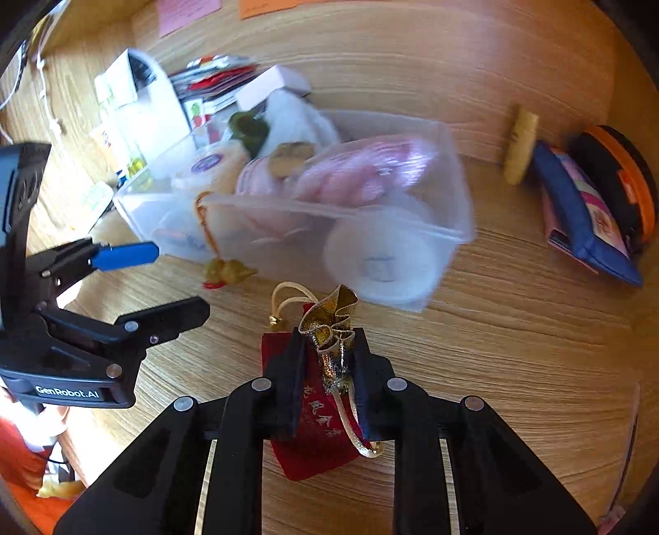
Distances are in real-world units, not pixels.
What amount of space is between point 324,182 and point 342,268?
56 mm

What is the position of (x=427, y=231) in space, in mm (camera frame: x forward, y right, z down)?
(106, 45, -19)

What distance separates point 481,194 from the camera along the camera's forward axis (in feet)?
0.774

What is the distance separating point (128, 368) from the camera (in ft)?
0.252

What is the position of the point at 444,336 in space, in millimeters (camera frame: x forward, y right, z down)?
(148, 76, 41)

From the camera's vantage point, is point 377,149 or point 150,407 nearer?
point 377,149

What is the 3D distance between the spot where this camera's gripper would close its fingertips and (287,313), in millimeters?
42

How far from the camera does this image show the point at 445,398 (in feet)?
0.404

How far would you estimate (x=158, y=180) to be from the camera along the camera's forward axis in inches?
7.78

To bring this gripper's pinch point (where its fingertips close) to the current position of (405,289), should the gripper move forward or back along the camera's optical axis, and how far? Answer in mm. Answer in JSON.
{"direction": "forward", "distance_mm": 20}

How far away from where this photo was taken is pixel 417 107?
267mm

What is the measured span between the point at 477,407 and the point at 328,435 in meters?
0.062

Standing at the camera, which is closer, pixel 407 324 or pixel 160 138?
pixel 407 324

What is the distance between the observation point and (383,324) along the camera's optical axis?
6.23 inches

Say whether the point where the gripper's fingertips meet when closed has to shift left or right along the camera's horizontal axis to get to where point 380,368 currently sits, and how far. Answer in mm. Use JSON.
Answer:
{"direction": "right", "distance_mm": 19}

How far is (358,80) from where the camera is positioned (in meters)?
0.263

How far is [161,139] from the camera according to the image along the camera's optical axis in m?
0.274

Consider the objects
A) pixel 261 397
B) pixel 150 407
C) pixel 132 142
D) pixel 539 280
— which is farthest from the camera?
pixel 132 142

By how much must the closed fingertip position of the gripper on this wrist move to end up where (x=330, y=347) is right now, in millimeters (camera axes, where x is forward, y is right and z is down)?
(-29, 1, -6)

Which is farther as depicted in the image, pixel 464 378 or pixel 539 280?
pixel 539 280

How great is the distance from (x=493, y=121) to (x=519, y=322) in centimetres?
26.5

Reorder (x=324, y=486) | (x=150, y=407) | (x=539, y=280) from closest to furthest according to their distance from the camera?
(x=324, y=486)
(x=150, y=407)
(x=539, y=280)

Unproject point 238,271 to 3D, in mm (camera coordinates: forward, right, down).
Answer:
(171, -61, -1)

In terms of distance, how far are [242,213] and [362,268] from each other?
2.99 inches

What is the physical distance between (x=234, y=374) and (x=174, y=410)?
8.6cm

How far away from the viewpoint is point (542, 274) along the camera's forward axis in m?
0.164
